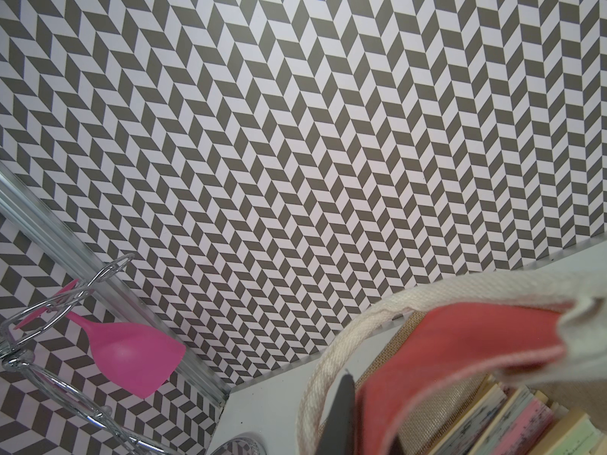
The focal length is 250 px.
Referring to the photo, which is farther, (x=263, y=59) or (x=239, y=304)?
(x=239, y=304)

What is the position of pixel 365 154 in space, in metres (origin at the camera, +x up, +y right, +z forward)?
(0.101, 0.096, 0.375)

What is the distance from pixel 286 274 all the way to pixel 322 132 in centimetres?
23.5

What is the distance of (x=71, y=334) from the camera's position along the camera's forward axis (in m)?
0.444

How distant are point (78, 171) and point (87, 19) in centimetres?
18.3

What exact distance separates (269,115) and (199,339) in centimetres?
42.5

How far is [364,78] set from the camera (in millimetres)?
339

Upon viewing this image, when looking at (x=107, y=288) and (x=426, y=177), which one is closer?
(x=426, y=177)

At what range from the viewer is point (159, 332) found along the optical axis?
418mm

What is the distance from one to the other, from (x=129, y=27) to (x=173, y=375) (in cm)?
53.5

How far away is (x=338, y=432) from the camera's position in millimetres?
60

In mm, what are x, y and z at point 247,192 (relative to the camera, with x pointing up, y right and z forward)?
(50, -81, 413)

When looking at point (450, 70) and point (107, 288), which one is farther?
point (107, 288)

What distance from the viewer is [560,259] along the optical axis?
0.388 meters

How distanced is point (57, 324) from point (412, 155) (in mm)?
585

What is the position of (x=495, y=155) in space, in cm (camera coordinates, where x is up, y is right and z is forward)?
(10.4, 29.5, 35.5)

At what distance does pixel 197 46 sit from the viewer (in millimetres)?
349

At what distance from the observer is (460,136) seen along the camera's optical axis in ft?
1.150

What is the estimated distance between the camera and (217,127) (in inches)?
15.03

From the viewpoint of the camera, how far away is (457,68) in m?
0.322

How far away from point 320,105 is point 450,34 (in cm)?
18.4
